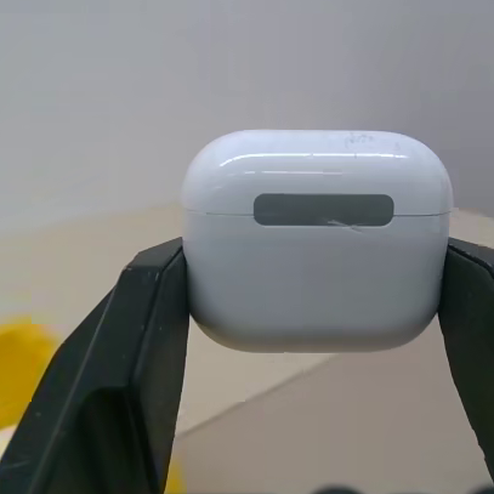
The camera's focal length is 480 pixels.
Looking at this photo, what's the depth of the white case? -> 8.5 centimetres
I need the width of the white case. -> 4.7 centimetres
